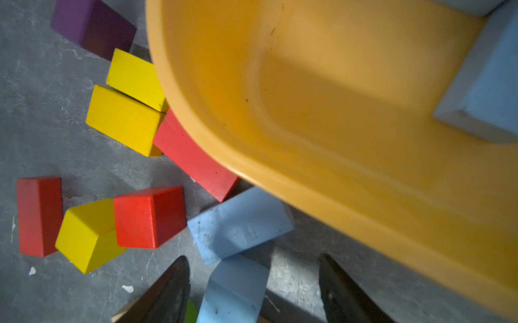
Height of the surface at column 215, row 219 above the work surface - 1.5 cm
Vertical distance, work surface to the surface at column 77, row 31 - 2.9 cm
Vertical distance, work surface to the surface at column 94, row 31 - 2.4 cm
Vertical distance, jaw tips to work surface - 2.2 cm
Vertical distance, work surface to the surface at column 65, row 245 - 3.0 cm
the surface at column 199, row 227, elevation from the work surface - 1.5 cm
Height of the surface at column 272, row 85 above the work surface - 0.0 cm
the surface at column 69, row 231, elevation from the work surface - 3.0 cm
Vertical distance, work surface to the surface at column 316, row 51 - 0.0 cm
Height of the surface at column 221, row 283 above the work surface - 2.9 cm
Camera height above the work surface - 11.2 cm
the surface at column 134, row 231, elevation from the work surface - 2.9 cm
